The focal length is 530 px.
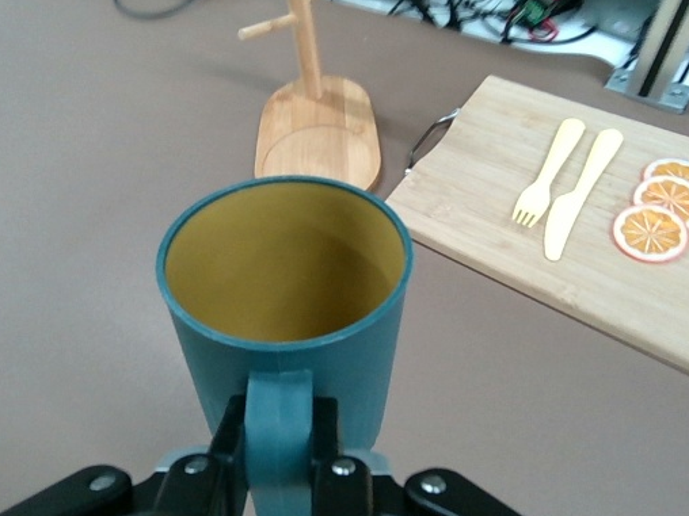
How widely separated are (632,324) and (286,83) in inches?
18.63

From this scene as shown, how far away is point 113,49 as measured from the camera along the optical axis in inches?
29.61

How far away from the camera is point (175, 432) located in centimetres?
42.3

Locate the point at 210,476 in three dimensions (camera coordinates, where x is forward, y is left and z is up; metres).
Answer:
(0.114, 0.029, -0.048)

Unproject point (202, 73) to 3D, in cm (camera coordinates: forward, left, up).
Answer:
(69.7, 19.3, 25.0)

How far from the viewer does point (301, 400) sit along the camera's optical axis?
140 mm

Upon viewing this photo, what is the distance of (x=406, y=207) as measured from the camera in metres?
0.51

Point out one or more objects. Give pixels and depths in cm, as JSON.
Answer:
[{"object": "small side handle", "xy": [278, 440], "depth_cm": 13.2}]

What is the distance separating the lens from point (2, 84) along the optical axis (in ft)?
2.40

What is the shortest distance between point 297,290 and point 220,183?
382 millimetres

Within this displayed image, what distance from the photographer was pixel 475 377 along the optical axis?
1.410 feet

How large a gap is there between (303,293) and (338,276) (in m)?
0.02

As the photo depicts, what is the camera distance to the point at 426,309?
46.8 centimetres

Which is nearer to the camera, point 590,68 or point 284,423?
point 284,423

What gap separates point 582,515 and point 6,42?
97.2 centimetres

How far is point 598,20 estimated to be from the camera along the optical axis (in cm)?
67.0

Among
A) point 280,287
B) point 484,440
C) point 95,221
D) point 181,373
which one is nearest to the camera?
point 280,287

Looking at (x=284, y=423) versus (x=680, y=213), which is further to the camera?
(x=680, y=213)
